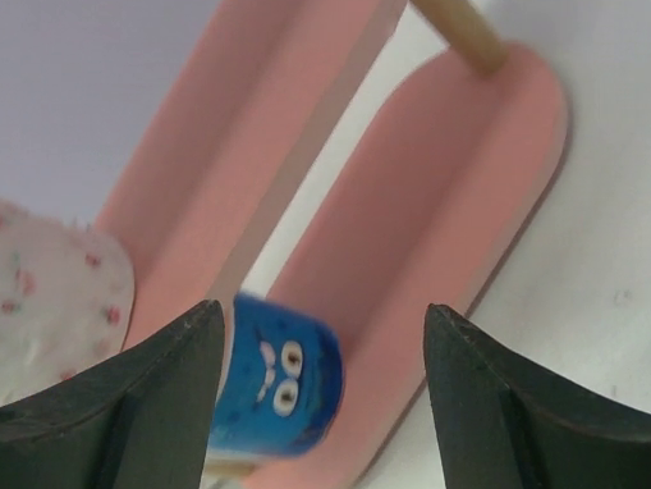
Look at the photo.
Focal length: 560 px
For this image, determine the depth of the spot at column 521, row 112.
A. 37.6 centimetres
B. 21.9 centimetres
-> A
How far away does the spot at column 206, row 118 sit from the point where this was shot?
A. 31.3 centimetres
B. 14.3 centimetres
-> A
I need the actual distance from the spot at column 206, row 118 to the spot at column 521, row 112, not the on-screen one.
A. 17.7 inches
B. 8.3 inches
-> B
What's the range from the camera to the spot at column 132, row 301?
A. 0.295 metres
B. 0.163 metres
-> A
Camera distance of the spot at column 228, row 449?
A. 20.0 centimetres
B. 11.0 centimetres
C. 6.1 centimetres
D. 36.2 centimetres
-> D
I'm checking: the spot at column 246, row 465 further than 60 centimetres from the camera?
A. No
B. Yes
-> A
